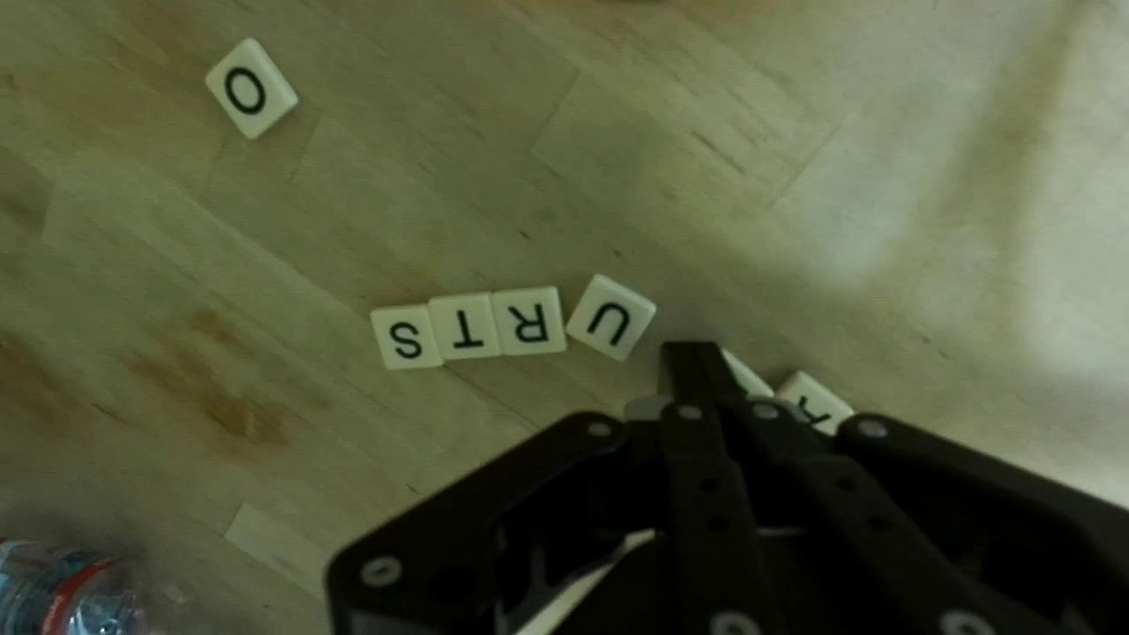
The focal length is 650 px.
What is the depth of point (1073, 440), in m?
0.16
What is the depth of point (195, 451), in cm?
22.7
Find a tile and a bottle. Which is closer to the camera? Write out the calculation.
Tile: pixel (613, 314), depth: about 17.1 cm
Bottle: pixel (68, 587), depth: about 21.6 cm
Depths: 17.1 < 21.6
Answer: tile
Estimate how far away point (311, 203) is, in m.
0.18
